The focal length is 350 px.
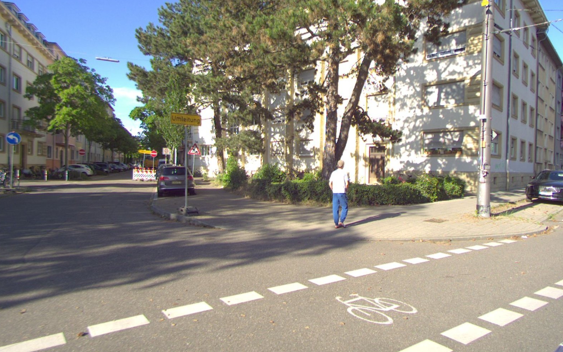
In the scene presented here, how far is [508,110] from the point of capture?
81.4 feet

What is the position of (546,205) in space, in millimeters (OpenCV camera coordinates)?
(12171, 1280, 16059)

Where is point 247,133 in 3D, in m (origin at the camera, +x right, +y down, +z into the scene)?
(-2.87, -3.44, 29.50)

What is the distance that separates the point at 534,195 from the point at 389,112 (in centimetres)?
1079

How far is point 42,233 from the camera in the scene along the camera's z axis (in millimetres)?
7545

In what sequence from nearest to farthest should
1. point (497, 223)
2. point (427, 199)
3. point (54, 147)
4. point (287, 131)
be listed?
point (497, 223) → point (427, 199) → point (287, 131) → point (54, 147)

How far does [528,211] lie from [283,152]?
915 inches

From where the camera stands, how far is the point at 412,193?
14195mm

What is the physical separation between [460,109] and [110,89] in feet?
113

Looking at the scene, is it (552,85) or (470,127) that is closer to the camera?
(470,127)

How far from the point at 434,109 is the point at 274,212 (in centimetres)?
1705

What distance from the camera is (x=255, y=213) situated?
10.8 metres

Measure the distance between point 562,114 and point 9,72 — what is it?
61868 millimetres

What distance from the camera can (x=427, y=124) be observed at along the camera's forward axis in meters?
23.9

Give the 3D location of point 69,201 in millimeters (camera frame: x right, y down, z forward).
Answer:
(-8219, 935, 13853)

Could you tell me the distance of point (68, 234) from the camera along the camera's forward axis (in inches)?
298

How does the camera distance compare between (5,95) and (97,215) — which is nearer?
(97,215)

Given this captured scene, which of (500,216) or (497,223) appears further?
(500,216)

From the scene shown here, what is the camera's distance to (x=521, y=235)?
852 cm

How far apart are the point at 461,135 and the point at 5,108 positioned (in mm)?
39796

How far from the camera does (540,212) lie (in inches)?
539

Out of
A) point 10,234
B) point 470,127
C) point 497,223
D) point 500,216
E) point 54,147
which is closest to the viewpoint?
point 10,234

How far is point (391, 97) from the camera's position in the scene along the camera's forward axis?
2620cm
